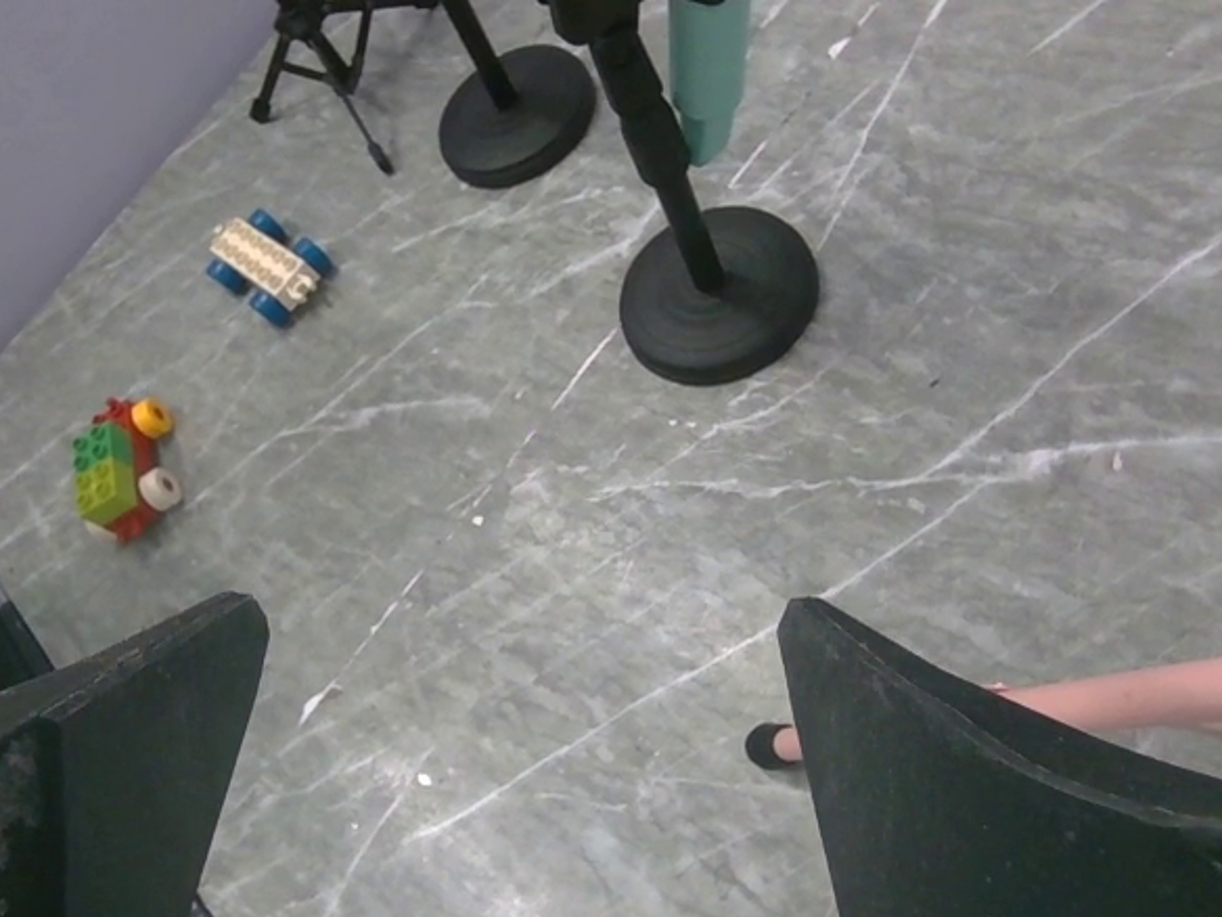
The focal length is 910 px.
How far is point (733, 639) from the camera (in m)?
0.43
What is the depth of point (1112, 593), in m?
0.38
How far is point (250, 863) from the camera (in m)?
0.49
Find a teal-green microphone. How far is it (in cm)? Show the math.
Location: (704, 120)
Opposite edges: (672, 82), (743, 82)
Span in the image = 743 - 672 = 71 px
True span ≈ 3.1 cm
Distance from the camera = focal length × true span / span in the image = 910 × 3.1 / 71 = 39.7 cm
